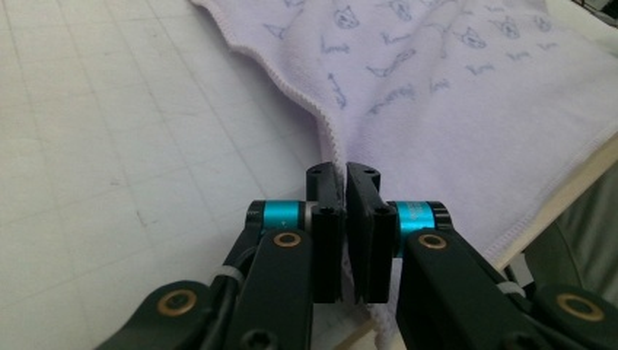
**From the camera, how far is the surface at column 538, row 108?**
about 7.9 inches

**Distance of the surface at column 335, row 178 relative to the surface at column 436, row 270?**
about 1.7 inches

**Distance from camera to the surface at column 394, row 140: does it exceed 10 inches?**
no

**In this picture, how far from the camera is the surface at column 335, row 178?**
about 3.8 inches

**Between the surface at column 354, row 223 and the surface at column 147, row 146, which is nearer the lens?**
the surface at column 354, row 223

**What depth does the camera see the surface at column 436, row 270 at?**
about 2.4 inches

